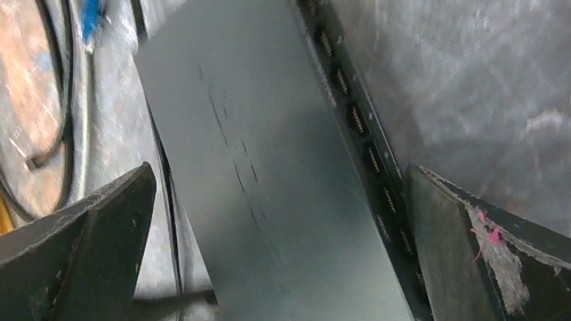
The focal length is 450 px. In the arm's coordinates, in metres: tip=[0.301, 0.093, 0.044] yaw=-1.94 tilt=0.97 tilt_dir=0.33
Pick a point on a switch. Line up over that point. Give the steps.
Switch: pixel (265, 183)
Where the gripper would land: (300, 171)
Offset right in the picture ~ -0.017 m
Offset up in the picture ~ -0.009 m
Picture right, in the arm's axes = (cos(yaw), sin(yaw)) = (cos(-1.94), sin(-1.94)) = (-0.361, -0.933)
Picture up, in the arm's axes = (-sin(yaw), cos(yaw)) = (0.933, -0.361)
Move = offset right * picture right + offset up * picture up = -0.017 * (-0.361, -0.933) + (-0.009) * (0.933, -0.361) = (-0.002, 0.019) m
Target = tip + move = (0.301, 0.093) + (-0.002, 0.019) = (0.299, 0.112) m
Length of the move = sqrt((-0.002)**2 + 0.019**2) = 0.019 m
Lined up before the move (within 0.02 m)? 0.019 < 0.02, so yes
